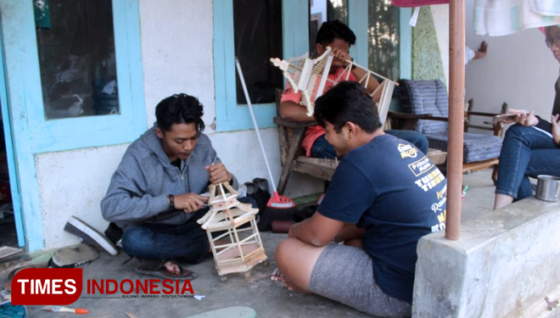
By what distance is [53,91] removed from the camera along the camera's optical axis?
8.66 feet

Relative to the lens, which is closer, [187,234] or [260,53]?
[187,234]

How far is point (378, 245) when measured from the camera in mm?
1912

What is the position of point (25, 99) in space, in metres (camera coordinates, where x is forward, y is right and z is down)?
(2.52, -1.43, -0.33)

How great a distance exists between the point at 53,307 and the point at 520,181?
259 centimetres

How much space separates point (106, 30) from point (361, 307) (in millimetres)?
2191

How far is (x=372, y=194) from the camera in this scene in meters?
1.75

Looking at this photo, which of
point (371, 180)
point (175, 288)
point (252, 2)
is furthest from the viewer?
point (252, 2)

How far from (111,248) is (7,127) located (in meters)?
0.91

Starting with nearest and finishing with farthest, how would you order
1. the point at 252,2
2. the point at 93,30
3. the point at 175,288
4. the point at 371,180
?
the point at 371,180, the point at 175,288, the point at 93,30, the point at 252,2

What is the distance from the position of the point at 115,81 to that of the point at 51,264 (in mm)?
1158

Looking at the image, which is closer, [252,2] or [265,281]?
[265,281]

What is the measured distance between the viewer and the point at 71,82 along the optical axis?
8.92 feet

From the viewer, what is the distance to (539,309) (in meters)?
2.16

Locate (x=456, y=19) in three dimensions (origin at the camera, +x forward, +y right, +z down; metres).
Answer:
(1.55, 0.61, -0.48)

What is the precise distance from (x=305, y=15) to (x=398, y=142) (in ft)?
6.79

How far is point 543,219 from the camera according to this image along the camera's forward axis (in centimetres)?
204

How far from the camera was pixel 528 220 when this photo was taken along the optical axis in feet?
6.49

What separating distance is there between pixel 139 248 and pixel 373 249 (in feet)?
4.09

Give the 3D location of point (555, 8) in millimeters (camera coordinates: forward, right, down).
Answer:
(2053, 1261, -692)

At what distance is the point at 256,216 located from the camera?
3250 mm

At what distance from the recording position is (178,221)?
2.63m

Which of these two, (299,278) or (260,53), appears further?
(260,53)
